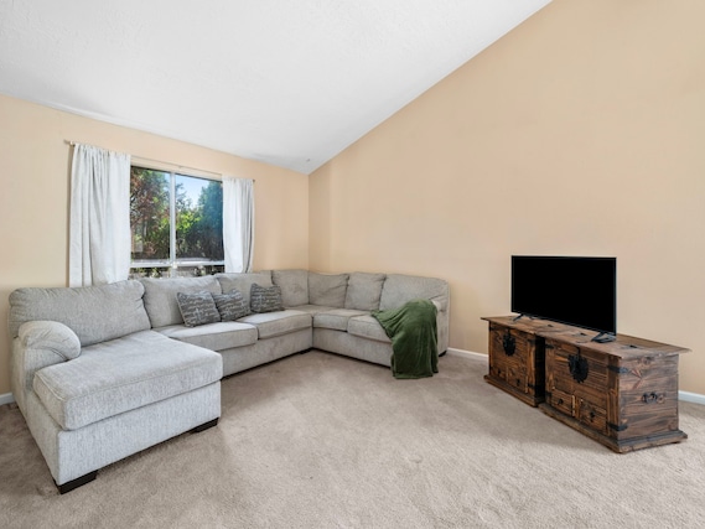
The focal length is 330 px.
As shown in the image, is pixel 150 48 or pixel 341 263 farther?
pixel 341 263

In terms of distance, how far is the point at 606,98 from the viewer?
2.91 meters

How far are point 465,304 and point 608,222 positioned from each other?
1491mm

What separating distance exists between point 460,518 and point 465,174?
3203mm

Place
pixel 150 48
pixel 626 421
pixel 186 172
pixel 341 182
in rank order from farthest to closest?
pixel 341 182 → pixel 186 172 → pixel 150 48 → pixel 626 421

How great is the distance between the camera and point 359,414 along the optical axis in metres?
2.38

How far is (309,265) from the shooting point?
5315 mm

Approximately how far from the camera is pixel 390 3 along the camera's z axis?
104 inches

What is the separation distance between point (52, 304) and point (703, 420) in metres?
4.72

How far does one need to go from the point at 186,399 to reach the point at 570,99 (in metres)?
3.96

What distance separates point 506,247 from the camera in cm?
346

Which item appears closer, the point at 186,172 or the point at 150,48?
the point at 150,48

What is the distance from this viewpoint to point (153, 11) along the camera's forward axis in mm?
2102

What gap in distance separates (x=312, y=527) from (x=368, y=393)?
1.41 m

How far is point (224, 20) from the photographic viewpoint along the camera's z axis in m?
2.33

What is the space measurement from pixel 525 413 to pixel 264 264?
3.48 m

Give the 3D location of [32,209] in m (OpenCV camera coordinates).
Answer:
(-2.62, -0.45, 2.59)

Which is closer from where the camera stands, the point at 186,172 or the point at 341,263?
the point at 186,172

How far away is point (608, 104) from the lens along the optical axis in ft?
9.49

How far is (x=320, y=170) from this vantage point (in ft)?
16.8

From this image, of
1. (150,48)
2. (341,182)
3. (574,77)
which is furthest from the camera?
(341,182)

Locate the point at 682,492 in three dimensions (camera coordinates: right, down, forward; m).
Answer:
(1.56, 1.08, 1.64)

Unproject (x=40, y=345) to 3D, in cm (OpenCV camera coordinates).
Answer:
(-189, 49, 192)
